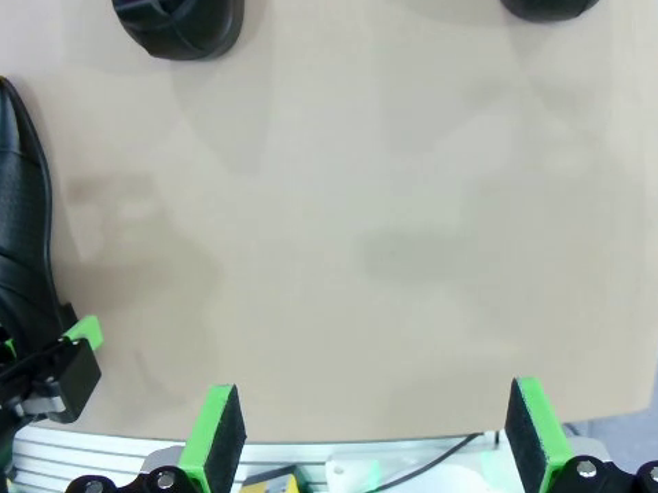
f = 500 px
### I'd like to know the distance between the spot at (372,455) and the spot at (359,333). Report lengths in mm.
roughly 236 mm

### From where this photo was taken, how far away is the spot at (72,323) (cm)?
roughly 37.6 cm

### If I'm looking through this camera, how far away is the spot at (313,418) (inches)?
roughly 14.9 in

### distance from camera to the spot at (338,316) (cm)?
roughly 35.8 cm

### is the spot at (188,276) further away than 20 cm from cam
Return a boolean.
true

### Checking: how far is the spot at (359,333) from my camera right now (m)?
roughly 0.359 m

